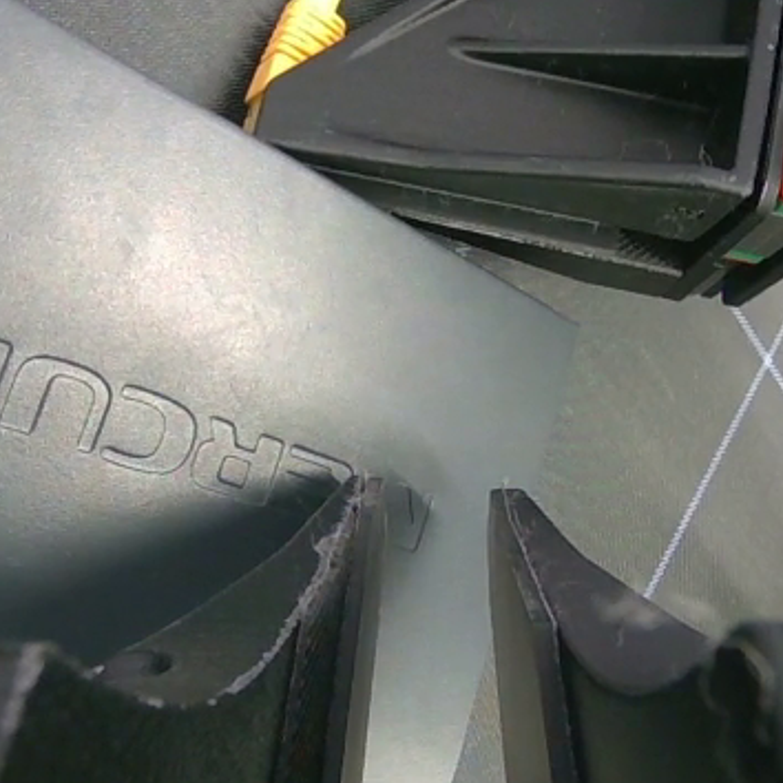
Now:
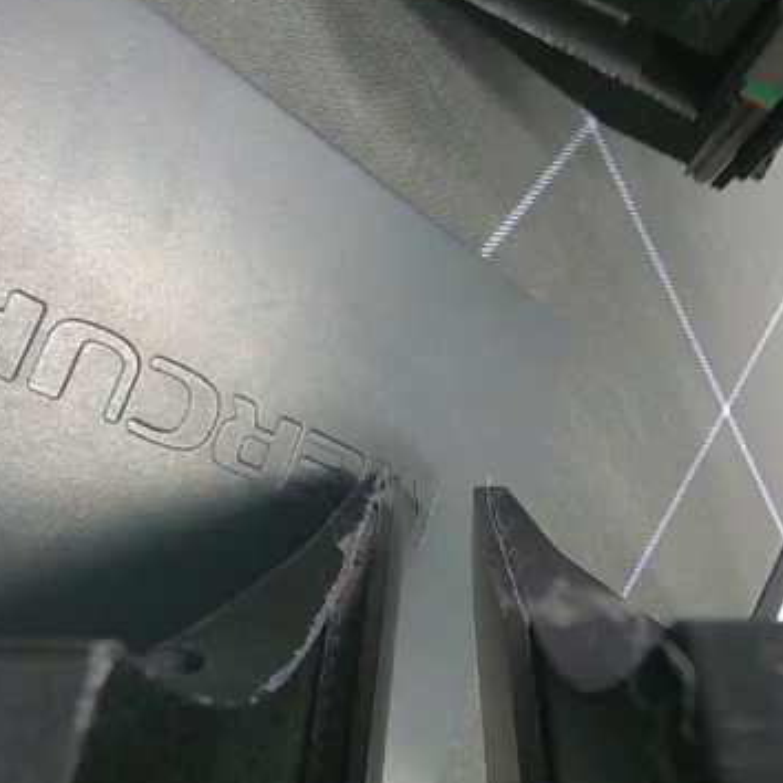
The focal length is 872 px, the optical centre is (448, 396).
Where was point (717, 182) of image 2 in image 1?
moved
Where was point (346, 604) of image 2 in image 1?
on the gripper
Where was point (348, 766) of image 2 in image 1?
on the gripper
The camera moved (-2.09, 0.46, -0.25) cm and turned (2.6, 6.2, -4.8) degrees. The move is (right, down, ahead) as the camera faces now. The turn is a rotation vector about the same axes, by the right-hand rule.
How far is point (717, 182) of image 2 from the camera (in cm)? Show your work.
Same point in image 1: it moved, so can't triangulate
Estimated depth ≈ 19.2 cm
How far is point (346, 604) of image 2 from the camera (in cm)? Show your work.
Same point in image 1: it moves with the camera, so can't triangulate
Estimated depth ≈ 9.4 cm
